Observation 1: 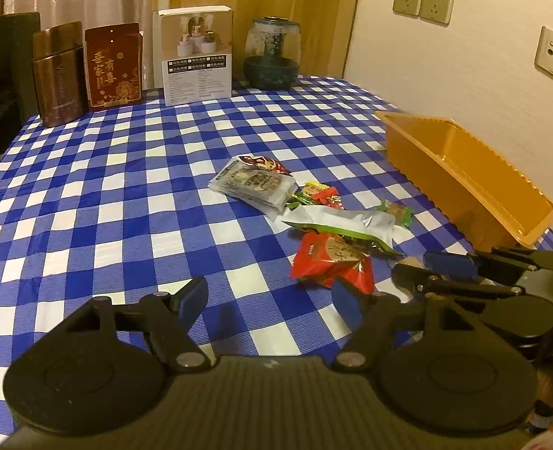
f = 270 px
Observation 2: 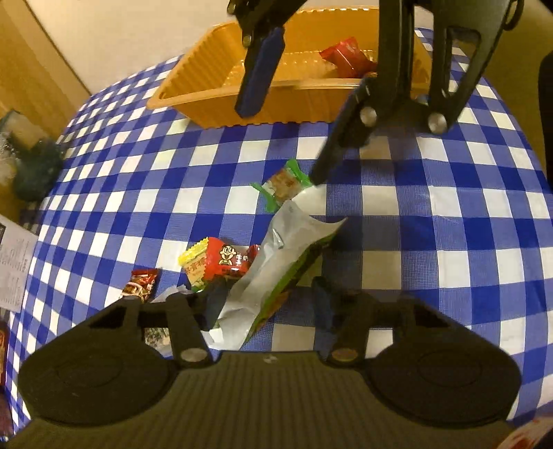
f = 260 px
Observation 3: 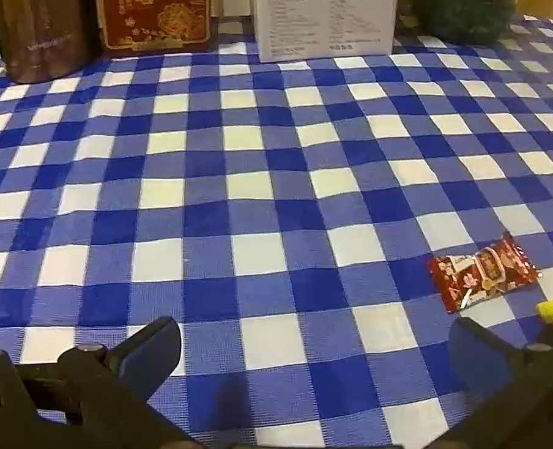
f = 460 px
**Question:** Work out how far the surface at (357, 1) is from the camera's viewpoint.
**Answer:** about 381 millimetres

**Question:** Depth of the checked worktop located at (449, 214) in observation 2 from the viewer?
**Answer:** about 163 millimetres

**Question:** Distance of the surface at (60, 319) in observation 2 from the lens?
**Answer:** about 209 millimetres

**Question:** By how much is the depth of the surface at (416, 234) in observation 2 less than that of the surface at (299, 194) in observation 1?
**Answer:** 114 millimetres

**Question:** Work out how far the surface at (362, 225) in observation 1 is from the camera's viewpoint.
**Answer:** about 239 millimetres

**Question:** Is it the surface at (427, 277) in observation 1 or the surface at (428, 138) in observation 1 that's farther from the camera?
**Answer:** the surface at (428, 138) in observation 1

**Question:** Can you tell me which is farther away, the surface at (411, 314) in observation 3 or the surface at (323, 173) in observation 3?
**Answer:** the surface at (323, 173) in observation 3

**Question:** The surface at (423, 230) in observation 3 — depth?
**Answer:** about 258 millimetres

